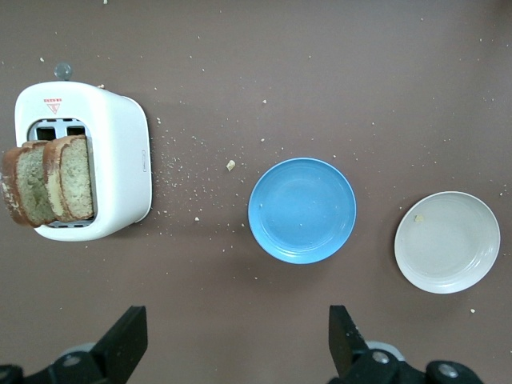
Turn this photo upside down. Is the gripper then to the left or right of the toaster? left
Which half of the photo would a careless crop have to discard to lose the toaster, left or right? left
